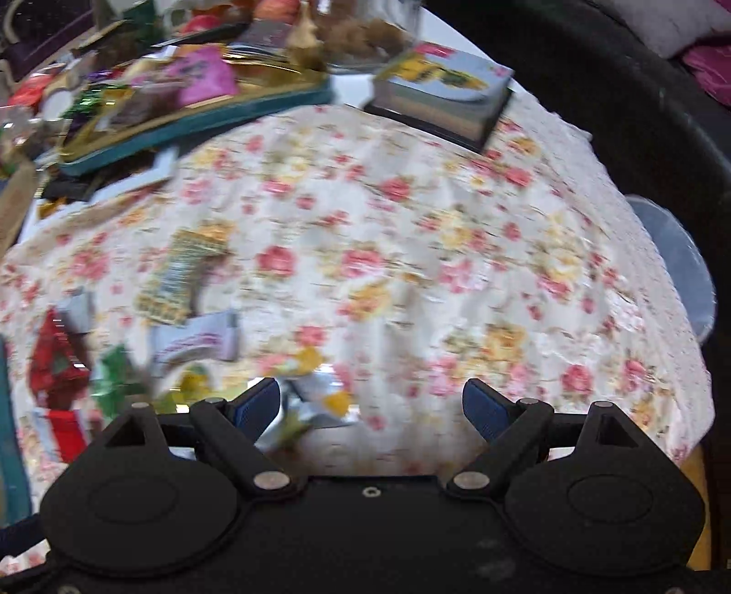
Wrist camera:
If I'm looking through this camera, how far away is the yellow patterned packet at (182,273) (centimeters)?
19.1cm

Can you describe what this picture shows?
A black two-fingered gripper is over a table with a floral cloth, where small colourful wrapped items lie near a filled tray and a book-like box.

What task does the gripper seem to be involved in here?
Sorting or picking up wrapped sweets

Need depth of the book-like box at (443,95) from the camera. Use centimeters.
24.9cm

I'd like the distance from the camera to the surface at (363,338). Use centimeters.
19.6cm

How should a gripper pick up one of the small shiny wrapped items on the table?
Pinch it gently around the middle

